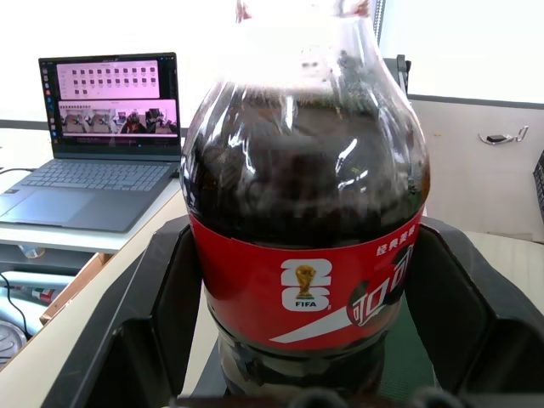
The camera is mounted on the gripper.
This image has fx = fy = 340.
estimated depth of the point at (309, 279) = 6.5 centimeters
distance from camera to the point at (325, 267) = 6.4 centimeters
the point at (56, 351)/the point at (286, 316) closer to camera = the point at (286, 316)
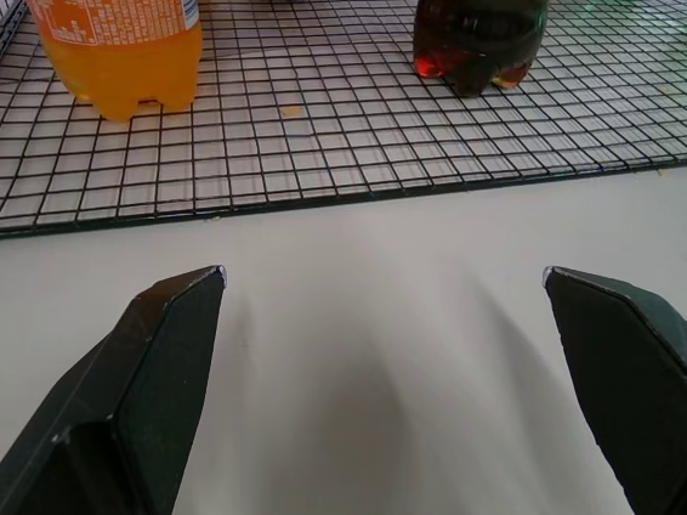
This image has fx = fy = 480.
estimated depth of the point at (291, 256) = 16.0 centimeters
distance from camera to the point at (370, 497) = 10.9 centimeters
the point at (336, 407)/the point at (267, 44) closer to camera = the point at (336, 407)
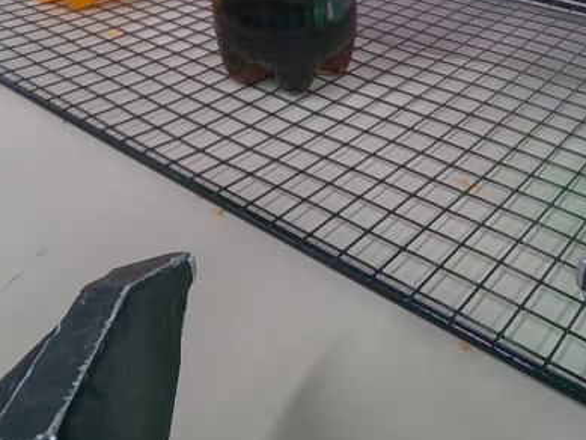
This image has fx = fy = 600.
estimated depth of the point at (318, 198) = 20.2 centimeters
distance from camera to the point at (494, 410) = 13.6 centimeters
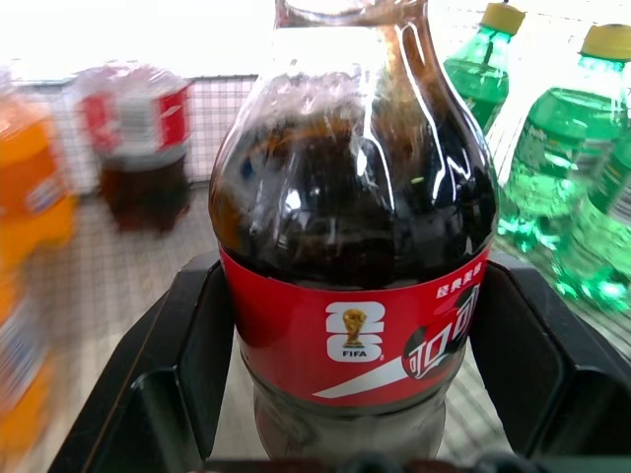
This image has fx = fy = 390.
estimated depth of the point at (79, 135) = 25.1 centimeters
distance from camera to the point at (542, 425) = 6.6 centimeters
